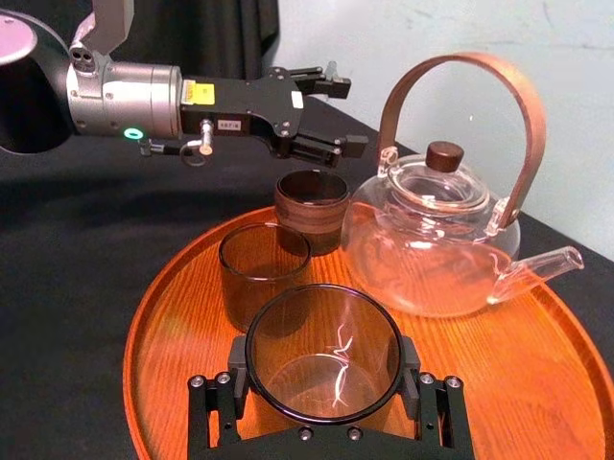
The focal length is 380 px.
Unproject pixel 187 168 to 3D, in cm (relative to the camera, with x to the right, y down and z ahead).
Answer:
(-16.7, -9.3, 51.8)

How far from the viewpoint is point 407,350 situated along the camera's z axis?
168mm

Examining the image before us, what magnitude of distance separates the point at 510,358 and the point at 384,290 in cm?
10.4

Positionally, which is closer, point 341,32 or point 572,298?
point 572,298

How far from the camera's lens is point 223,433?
13.9cm

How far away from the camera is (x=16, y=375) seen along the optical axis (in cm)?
25.4

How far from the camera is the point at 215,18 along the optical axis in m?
0.90

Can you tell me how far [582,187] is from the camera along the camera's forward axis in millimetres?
408

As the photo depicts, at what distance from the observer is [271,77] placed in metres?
0.34

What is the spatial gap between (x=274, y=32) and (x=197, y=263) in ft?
2.57

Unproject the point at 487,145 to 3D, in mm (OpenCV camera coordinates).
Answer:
(237, -120, 498)

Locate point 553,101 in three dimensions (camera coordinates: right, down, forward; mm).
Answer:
(269, -149, 413)

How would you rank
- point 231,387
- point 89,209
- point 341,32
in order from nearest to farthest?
1. point 231,387
2. point 89,209
3. point 341,32

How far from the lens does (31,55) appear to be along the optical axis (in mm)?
260

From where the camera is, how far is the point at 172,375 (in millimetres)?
254

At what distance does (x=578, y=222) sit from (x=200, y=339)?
0.42 m

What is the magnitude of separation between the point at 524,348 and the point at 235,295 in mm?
221

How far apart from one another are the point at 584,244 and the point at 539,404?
0.25m

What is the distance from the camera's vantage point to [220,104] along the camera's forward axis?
307 millimetres

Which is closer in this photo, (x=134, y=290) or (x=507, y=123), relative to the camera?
(x=134, y=290)

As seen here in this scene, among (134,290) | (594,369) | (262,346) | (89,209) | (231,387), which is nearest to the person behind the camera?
(231,387)

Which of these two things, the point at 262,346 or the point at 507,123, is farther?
the point at 507,123

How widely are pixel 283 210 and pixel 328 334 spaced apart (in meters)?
0.17
